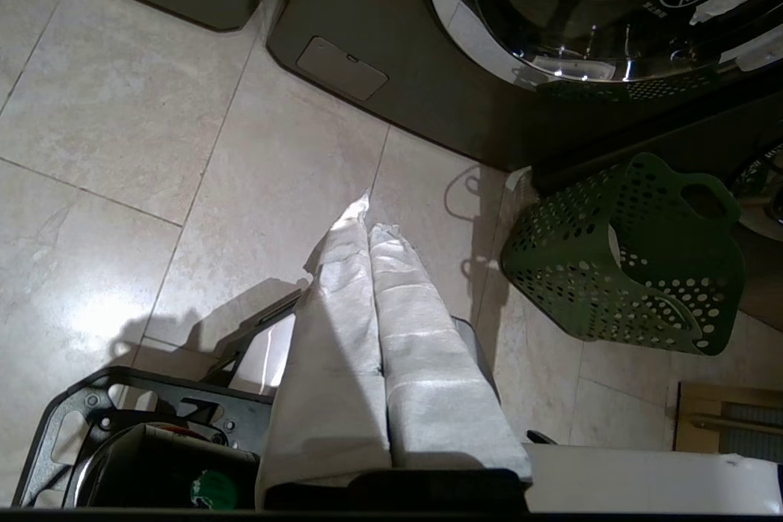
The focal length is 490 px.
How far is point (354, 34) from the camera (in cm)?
86.5
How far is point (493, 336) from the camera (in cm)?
114.4
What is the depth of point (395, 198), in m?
1.090
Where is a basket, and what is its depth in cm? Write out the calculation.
Location: (642, 229)
Edge pixels: (613, 340), (637, 155)
Size in the image = sqrt((637 - 613)^2 + (340 - 155)^2) = 187 px
Actual size ≈ 39.8 cm
Distance = focal length * actual size / size in the image = 490 * 39.8 / 187 = 104.3 cm
